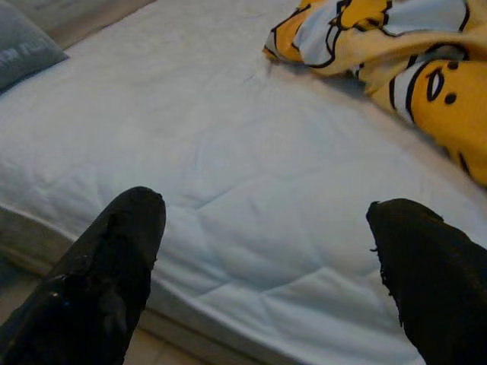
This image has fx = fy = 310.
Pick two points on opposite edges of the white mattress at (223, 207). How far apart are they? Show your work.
Actual span ≈ 37.3 cm
Endpoints: (177, 294), (297, 68)
Span in pixels = sqrt((297 - 177)^2 + (294 - 68)^2) = 256 px
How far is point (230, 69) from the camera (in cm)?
56.0
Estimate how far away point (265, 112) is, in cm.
41.9
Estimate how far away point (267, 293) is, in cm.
30.6
